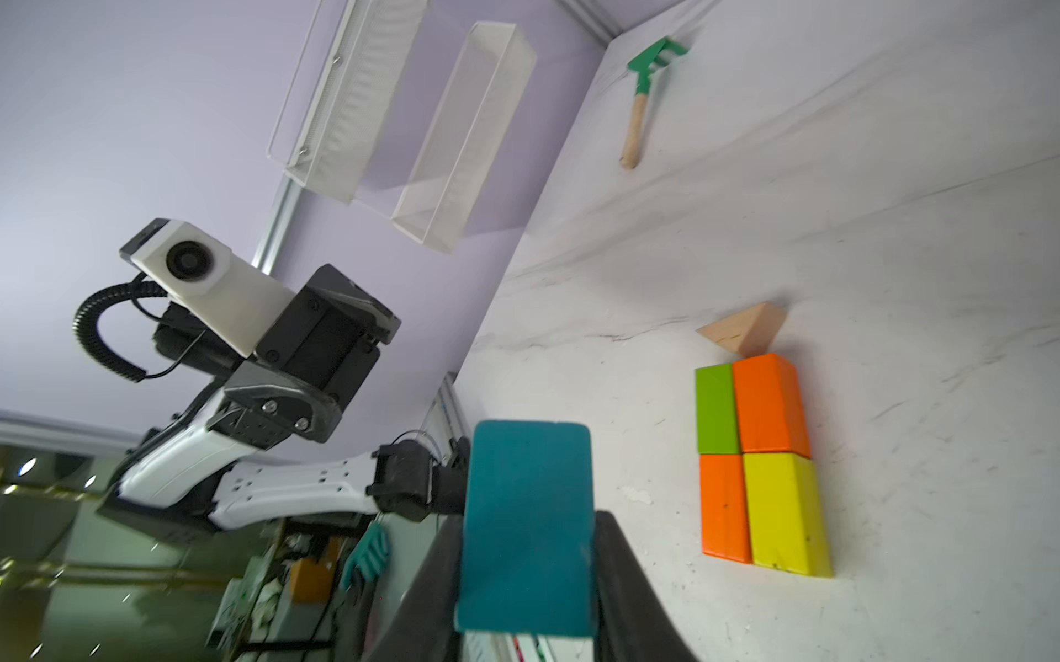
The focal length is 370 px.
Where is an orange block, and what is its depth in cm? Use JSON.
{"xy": [723, 497], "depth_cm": 24.6}
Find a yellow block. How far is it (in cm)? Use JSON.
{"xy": [789, 541], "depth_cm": 21.0}
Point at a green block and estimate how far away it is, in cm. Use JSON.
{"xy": [715, 396], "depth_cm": 27.3}
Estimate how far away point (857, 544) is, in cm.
20.8
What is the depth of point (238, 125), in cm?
57.7
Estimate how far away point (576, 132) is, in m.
0.690
